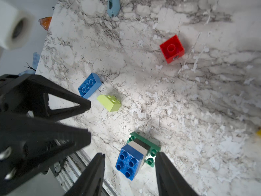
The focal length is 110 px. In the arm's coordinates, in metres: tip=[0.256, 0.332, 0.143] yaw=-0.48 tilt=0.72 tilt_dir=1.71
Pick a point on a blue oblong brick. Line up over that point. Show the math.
Blue oblong brick: at (89, 85)
Going straight down, the gripper lands at: (159, 132)
Error right in the image ≈ -0.168 m
Error up in the image ≈ 0.097 m
Image right, in the arm's axes = (cos(yaw), sin(yaw)) = (cos(-0.48), sin(-0.48)) = (0.887, -0.462)
Image up, in the arm's axes = (-sin(yaw), cos(yaw)) = (0.462, 0.887)
Move = error right · image right + error up · image up = -0.168 · (0.887, -0.462) + 0.097 · (0.462, 0.887) = (-0.104, 0.164) m
New position = tip + move = (0.256, 0.332) + (-0.104, 0.164) = (0.152, 0.496) m
Length of the move = √((-0.104)² + 0.164²) = 0.194 m
Already lined up (within 0.02 m)? 0.194 ≥ 0.02, so no
